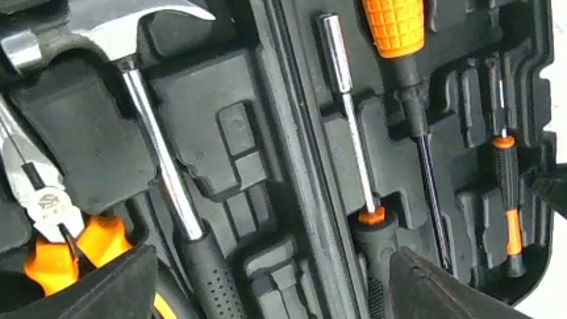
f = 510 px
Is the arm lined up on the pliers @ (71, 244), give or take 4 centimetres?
No.

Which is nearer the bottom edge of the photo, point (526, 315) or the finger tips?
Point (526, 315).

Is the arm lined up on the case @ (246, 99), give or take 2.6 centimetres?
Yes.

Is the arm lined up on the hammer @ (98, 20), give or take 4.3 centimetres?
No.

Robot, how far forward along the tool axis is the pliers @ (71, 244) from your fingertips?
Around 0.027 metres.

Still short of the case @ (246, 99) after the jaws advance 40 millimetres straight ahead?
Yes.

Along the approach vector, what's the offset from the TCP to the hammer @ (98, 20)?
Around 0.076 metres.

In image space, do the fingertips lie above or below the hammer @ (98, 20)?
Below.

